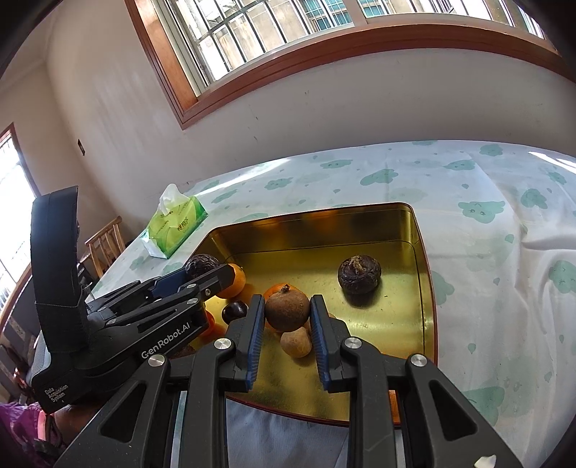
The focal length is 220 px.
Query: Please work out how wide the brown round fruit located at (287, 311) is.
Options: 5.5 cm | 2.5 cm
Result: 2.5 cm
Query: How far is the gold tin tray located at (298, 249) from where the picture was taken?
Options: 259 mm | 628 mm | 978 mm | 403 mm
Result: 259 mm
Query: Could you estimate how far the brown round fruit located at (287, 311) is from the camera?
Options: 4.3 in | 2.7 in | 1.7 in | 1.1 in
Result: 4.3 in
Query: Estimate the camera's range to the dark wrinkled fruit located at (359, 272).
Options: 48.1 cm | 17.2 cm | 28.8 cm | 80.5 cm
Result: 17.2 cm
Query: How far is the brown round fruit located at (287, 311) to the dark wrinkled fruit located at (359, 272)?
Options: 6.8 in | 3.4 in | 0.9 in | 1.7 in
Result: 3.4 in
